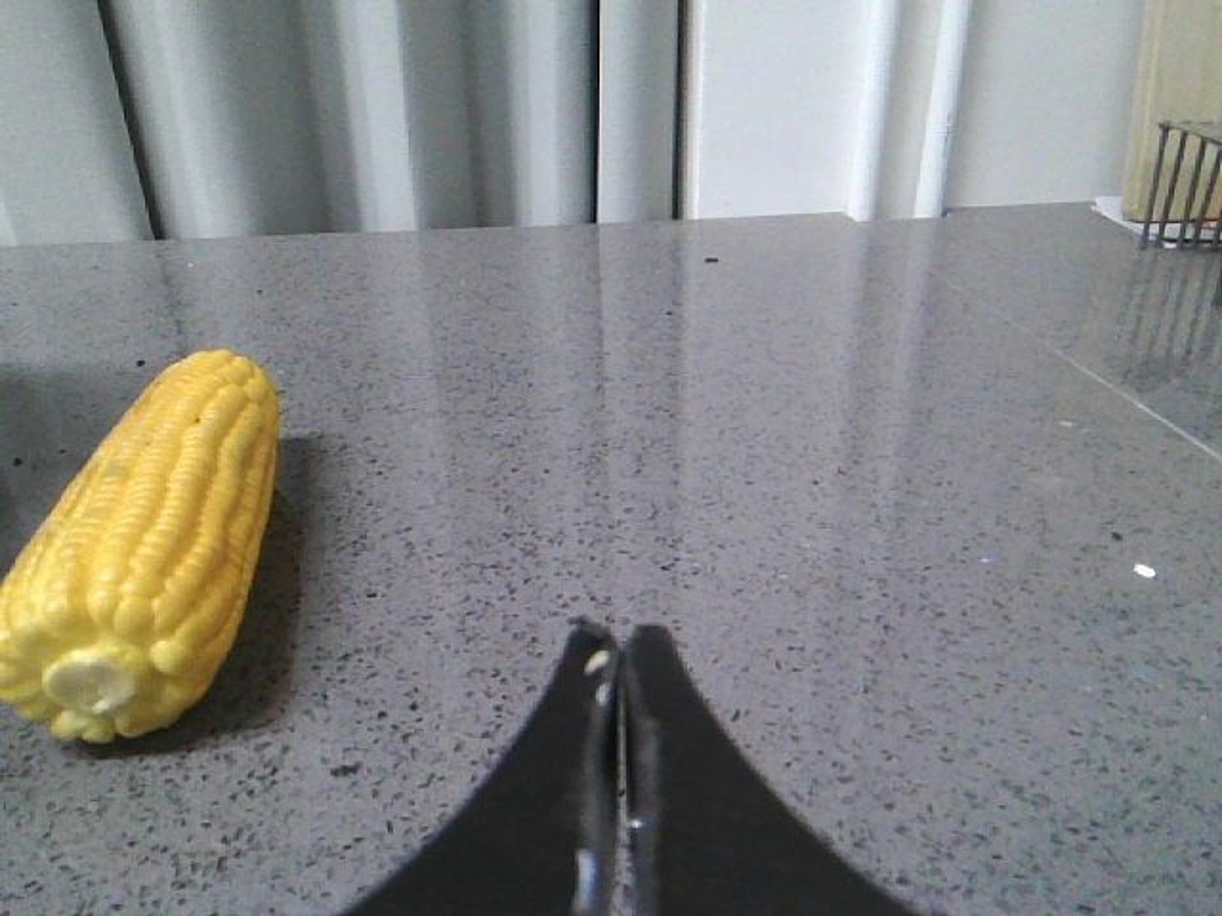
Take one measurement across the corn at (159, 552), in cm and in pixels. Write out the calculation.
Physical size ≈ 5.4 cm
Endpoints: (67, 489), (244, 611)
Size in pixels = √((244 − 67)² + (611 − 489)²) = 215 px
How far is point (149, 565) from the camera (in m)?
0.206
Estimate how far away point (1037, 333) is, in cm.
46.7
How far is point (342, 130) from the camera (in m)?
0.652
